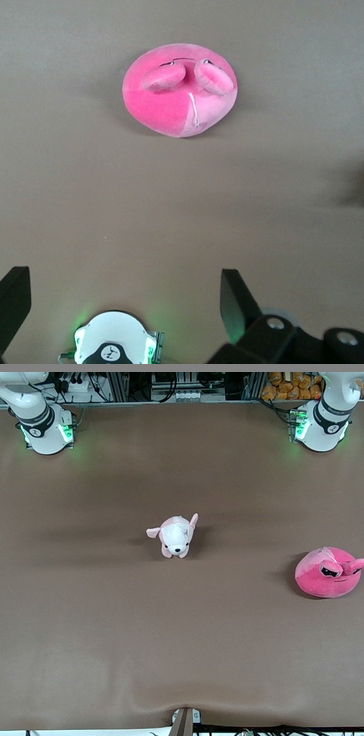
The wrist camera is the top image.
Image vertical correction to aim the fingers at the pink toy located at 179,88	up
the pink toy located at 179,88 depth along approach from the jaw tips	309 mm
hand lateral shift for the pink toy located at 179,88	right 58 mm
